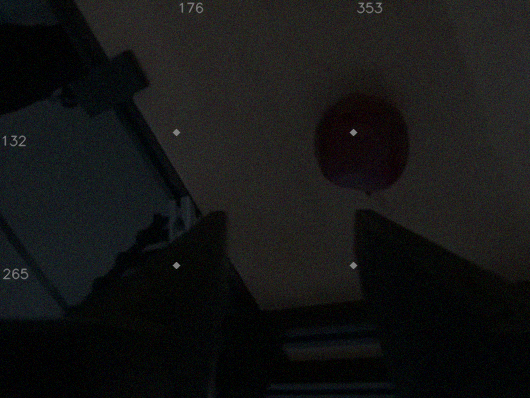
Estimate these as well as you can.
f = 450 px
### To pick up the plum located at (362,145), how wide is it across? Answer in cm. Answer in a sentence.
Side to side, the width of the plum located at (362,145) is about 4.2 cm.

